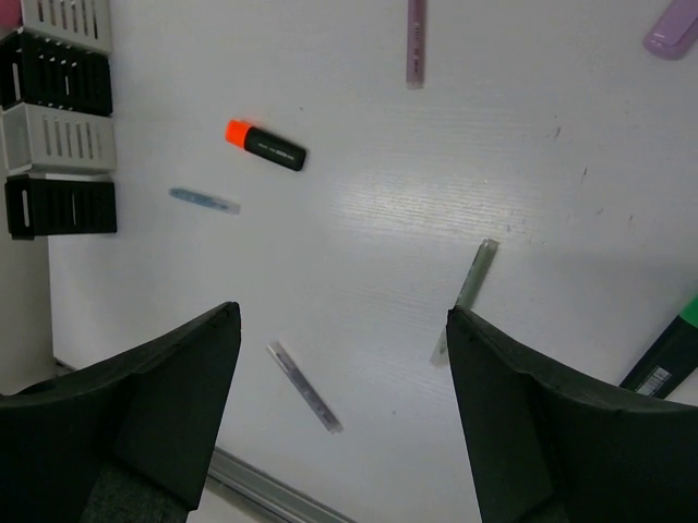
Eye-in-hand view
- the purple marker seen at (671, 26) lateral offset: right: 0.205 meters
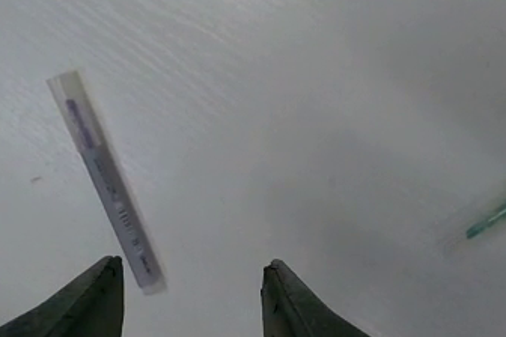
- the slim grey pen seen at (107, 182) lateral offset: left: 0.047 meters
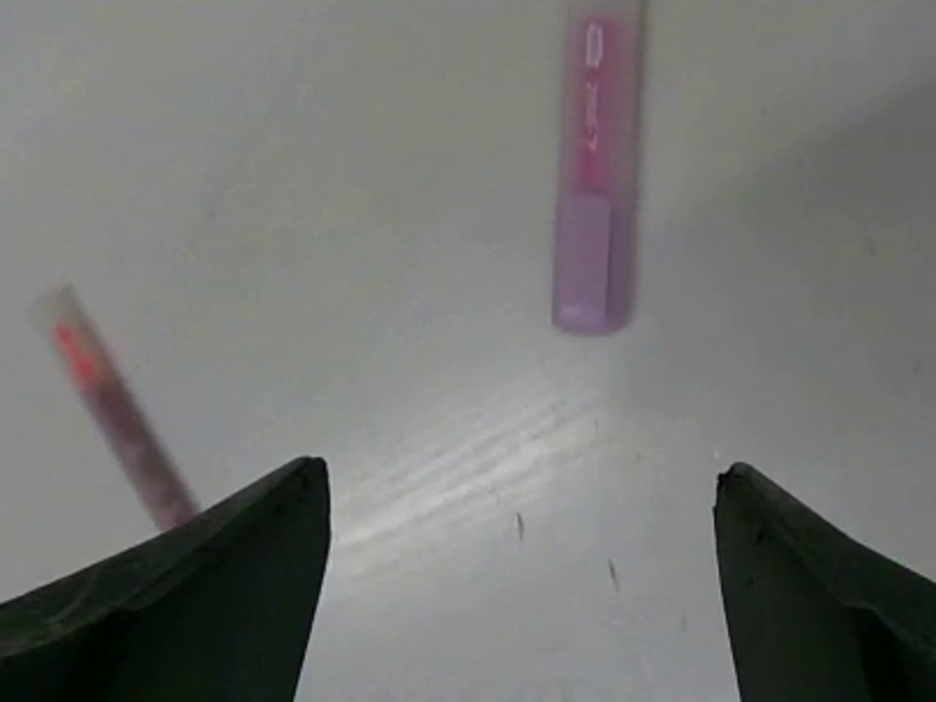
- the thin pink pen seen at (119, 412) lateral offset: left: 0.162 meters
